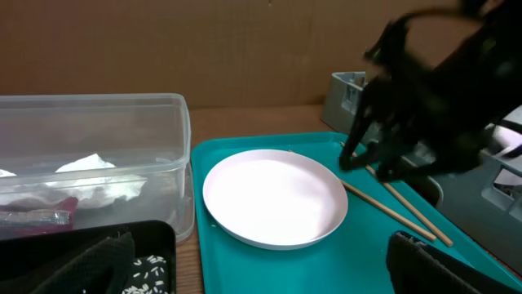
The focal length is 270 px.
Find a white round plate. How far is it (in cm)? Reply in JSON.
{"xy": [276, 198], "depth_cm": 35.8}
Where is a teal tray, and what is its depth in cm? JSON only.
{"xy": [339, 265], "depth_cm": 28.1}
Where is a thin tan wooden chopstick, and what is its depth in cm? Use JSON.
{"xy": [425, 220], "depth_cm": 34.5}
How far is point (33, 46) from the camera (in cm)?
46.0
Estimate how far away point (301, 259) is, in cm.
28.5
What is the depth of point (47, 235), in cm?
22.7
